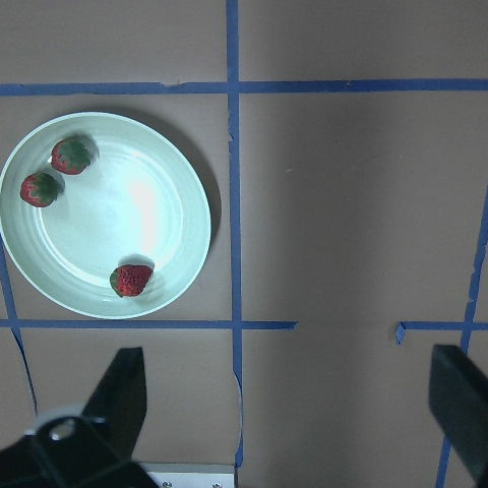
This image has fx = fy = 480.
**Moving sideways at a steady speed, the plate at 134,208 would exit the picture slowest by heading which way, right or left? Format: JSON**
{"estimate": "right"}

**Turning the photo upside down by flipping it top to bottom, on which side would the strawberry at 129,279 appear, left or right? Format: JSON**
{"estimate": "left"}

